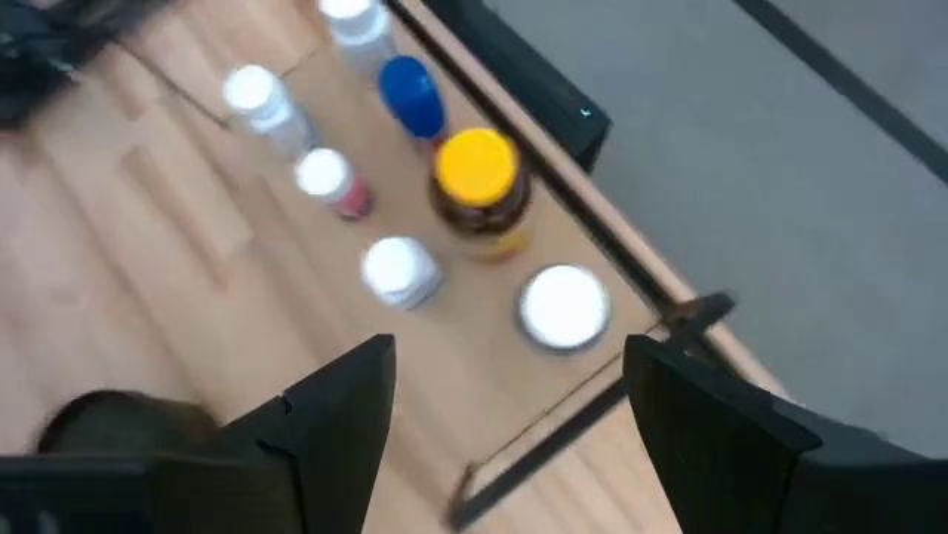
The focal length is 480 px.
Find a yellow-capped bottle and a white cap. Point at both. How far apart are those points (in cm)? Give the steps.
Yellow-capped bottle: pixel (482, 193), depth ≈ 29.3 cm
White cap: pixel (565, 297), depth ≈ 29.6 cm
Offset in the image plane ≈ 8.1 cm
Depth offset = 29.6 - 29.3 = 0.3 cm
Distance = √(offset in the image plane² + depth offset²) = √(8.1² + 0.3²) = 8.1 cm
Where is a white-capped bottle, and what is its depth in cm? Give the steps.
Position in the image: (258, 98)
Edge pixels: (252, 129), (290, 95)
Span in pixels = √((290 - 252)² + (129 - 95)²) = 51 px
True span ≈ 4.2 cm
Distance from the camera = focal length · true span / span in pixels = 480 · 4.2 / 51 = 39.5 cm
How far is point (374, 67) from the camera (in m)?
0.43
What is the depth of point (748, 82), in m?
1.33
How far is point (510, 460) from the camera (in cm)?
43.1
